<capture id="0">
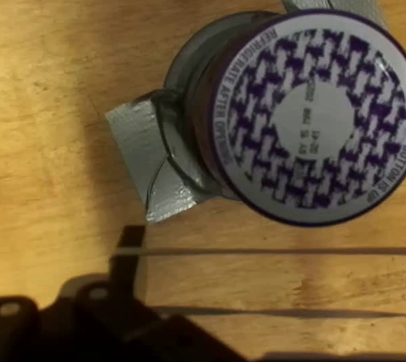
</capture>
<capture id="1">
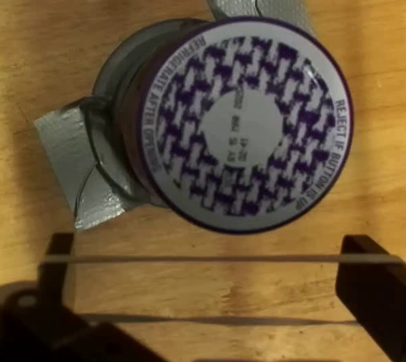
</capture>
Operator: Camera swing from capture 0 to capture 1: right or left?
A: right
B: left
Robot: A
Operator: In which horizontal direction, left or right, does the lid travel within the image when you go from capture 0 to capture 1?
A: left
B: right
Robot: A
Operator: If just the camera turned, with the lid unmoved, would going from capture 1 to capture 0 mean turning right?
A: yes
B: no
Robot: B
